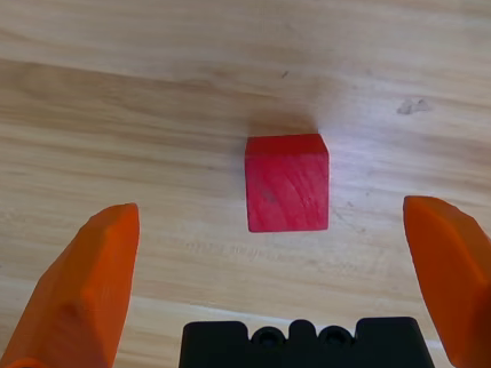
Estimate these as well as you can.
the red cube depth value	0.212 metres
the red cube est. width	0.038 metres
